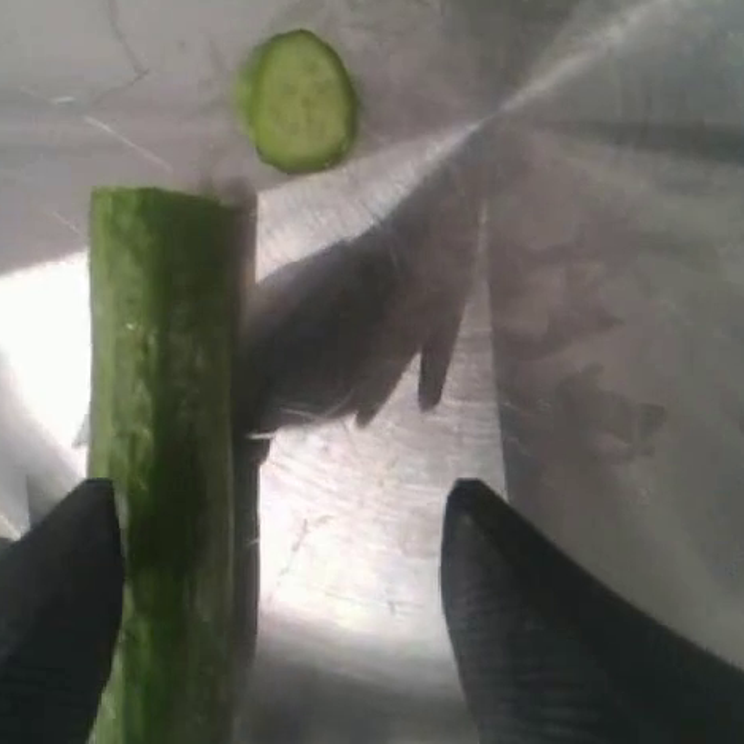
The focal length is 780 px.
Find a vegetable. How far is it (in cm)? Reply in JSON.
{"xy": [164, 245], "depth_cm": 12.4}
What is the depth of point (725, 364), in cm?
14.4
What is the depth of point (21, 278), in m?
0.160
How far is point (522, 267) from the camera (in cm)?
14.8
